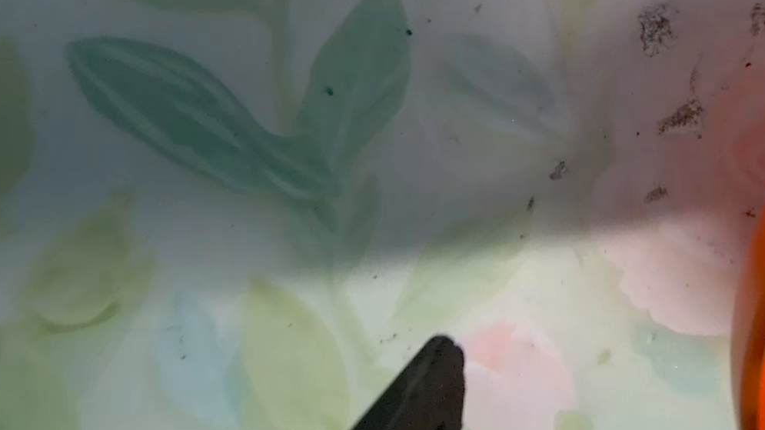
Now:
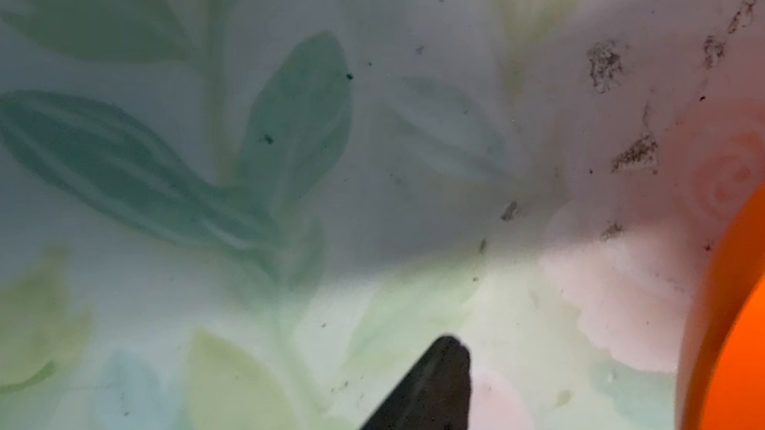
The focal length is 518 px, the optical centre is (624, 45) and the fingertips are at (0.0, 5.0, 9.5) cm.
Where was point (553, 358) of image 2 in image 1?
[595, 317]
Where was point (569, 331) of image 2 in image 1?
[611, 291]
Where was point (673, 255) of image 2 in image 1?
[714, 219]
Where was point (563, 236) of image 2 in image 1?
[609, 197]
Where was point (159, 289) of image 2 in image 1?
[219, 235]
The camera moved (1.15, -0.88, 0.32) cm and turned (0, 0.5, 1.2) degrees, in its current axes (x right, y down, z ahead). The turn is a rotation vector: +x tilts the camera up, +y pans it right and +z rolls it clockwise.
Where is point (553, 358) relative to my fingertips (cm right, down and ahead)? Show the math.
Same point in image 1: (595, 317)
Lens distortion: small
Corrected for the turn = (595, 317) rotated by (0, -0.5, -1.2) degrees = (596, 318)
Parallax in x = 596 - 553 = 43 px
Pixels from centre = 596 - 624 = -28 px
Depth = (focal length × move right - pixels from centre × move ahead) / parallax = (518 × 1.15 - (-28) × 0.32) / 43 = (595.7 - (-8.96)) / 43 = 604.66 / 43 = 14.1 cm
Right of the camera ≈ -1.9 cm
Down from the camera ≈ 7.9 cm
Offset = (right, down, depth) - fingertips = (-1.9, 7.9, 14.1) - (0.0, 5.0, 9.5) = (-1.9, 2.9, 4.6) cm
Between the fingers? no
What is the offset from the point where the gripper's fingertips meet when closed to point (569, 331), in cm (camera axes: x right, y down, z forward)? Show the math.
Same point in image 1: (611, 291)
Lens distortion: small
Corrected for the turn = (611, 291) rotated by (0, -0.5, -1.2) degrees = (612, 291)
Parallax in x = 612 - 569 = 43 px
Pixels from centre = 612 - 624 = -12 px
Depth = (focal length × move right - pixels from centre × move ahead) / parallax = (518 × 1.15 - (-12) × 0.32) / 43 = (595.7 - (-3.84)) / 43 = 599.54 / 43 = 13.9 cm
Right of the camera ≈ -1.5 cm
Down from the camera ≈ 7.1 cm
Offset = (right, down, depth) - fingertips = (-1.5, 7.1, 13.9) - (0.0, 5.0, 9.5) = (-1.5, 2.1, 4.4) cm
Between the fingers? no
